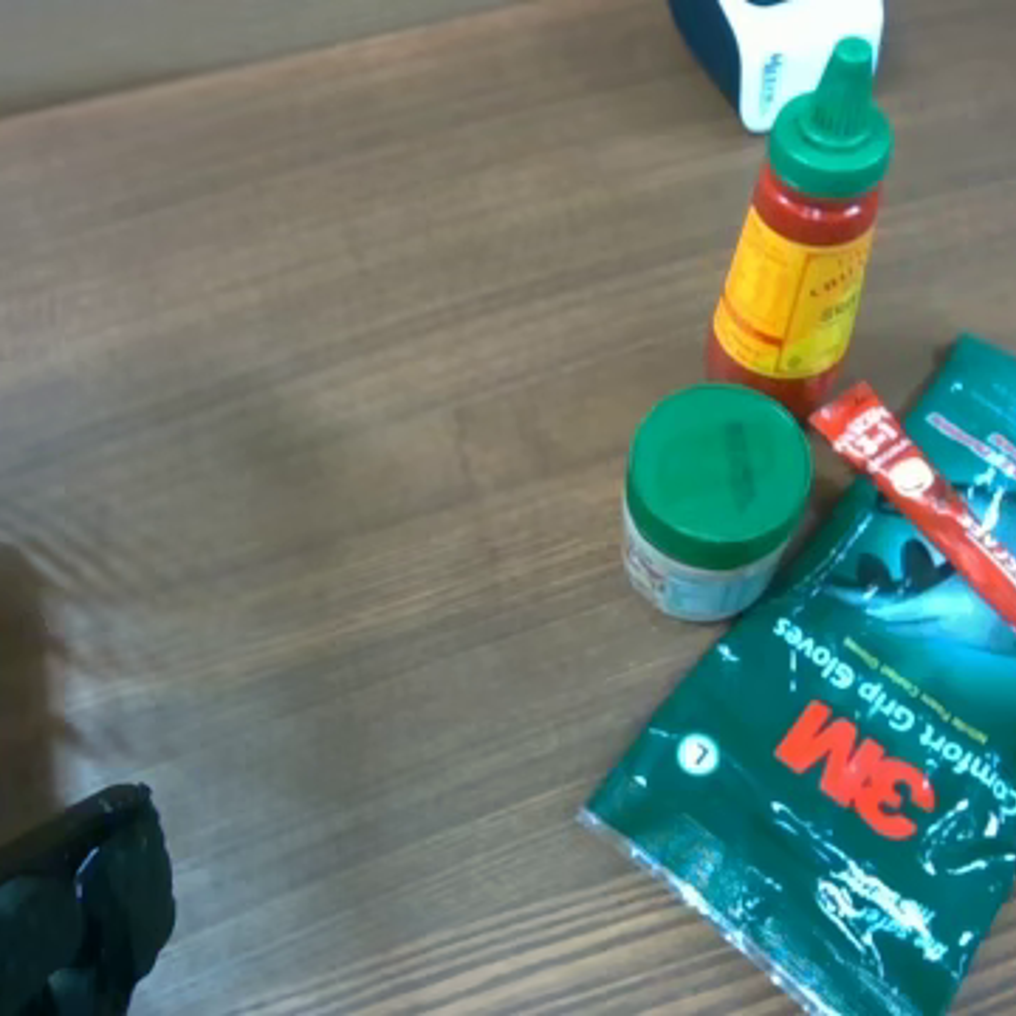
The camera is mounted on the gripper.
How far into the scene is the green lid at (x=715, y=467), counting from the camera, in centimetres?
32.6cm

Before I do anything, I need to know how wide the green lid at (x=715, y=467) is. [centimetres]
6.4cm

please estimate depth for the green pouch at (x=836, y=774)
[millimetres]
344mm

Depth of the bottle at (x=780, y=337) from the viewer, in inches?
14.5in

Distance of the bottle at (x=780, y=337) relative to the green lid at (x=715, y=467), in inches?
3.0in

